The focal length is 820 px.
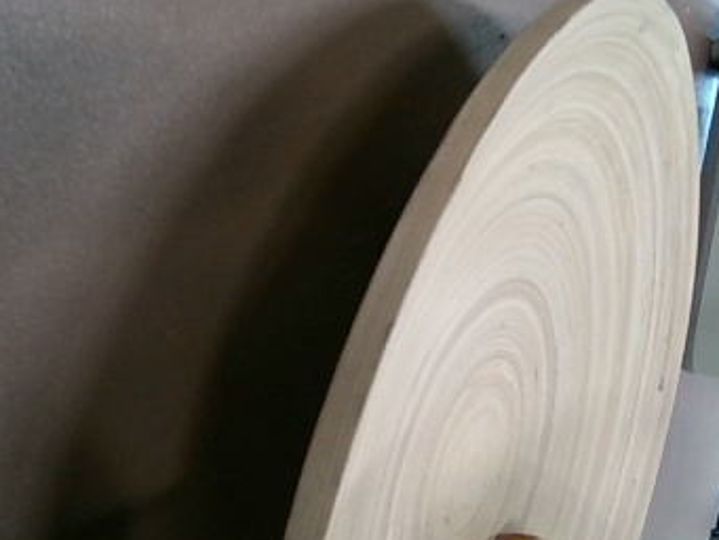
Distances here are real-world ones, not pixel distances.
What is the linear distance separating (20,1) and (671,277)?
0.299 m

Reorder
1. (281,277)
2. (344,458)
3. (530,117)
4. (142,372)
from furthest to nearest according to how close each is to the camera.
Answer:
(530,117) → (281,277) → (142,372) → (344,458)

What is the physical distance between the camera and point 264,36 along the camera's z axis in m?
0.164

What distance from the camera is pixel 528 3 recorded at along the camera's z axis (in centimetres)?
27.4

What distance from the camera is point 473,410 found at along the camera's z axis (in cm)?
25.7

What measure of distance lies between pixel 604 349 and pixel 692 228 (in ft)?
0.209

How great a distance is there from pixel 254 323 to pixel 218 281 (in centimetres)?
1.6

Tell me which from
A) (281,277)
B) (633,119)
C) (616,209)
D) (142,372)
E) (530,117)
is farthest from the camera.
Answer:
(616,209)

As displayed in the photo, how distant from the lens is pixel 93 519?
0.144 metres

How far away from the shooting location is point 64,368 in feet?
0.440

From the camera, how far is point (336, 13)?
18.3 cm

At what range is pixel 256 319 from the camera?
0.176 metres

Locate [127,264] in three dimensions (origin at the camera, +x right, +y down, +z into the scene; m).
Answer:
(-0.040, -0.001, 0.143)

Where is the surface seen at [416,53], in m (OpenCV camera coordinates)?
(0.015, -0.056, 0.216)

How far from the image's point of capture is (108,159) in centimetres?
13.6

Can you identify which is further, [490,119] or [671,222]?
[671,222]

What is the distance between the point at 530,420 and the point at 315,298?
140mm

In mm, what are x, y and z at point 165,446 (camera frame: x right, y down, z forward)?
(-38, 35, 158)

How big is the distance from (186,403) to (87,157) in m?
0.054

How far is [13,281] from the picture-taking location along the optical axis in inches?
4.86

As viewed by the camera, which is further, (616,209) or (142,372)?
(616,209)

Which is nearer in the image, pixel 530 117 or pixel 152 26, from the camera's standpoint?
pixel 152 26

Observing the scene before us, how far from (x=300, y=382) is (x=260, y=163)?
55 millimetres
